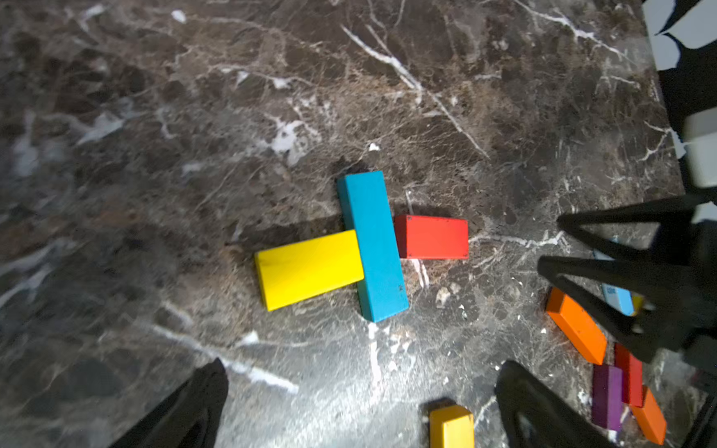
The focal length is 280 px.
What distance separates the red block at pixel <432, 237> from the camera (cm)? No need to be exact. Don't use digits.
Answer: Twenty centimetres
Work out how far the blue stem at pixel <373, 245> is from the camera's viewpoint. Give it in cm. No need to be exact. Don't use digits.
Answer: Eighteen centimetres
What's the distance from my viewpoint to the yellow block at pixel <309, 268> (cm)? No need to be exact. Don't use digits.
Answer: Sixteen centimetres
Estimate the camera's range to pixel <166, 276>. Give it in cm. No need to be exact. Don't use digits.
Answer: Fourteen centimetres
